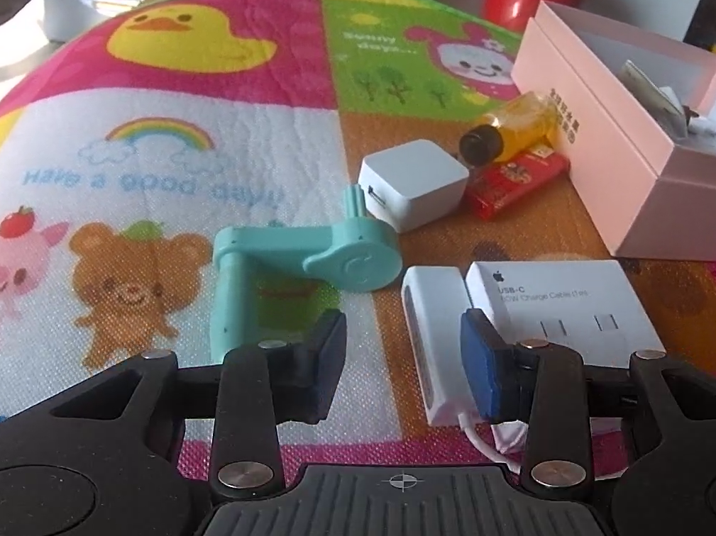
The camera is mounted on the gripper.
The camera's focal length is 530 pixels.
How wide is the white charger cube at (413, 183) from the gripper's point of view? In centimetres, please. No need to be exact. Digits only.
5

Which one is closer to the lens, the white charger cube at (413, 183) or the red packet, in this image?
white charger cube

what is distance of the small yellow bottle to the camera
In centimetres, please. No need to be exact. Digits only.
30

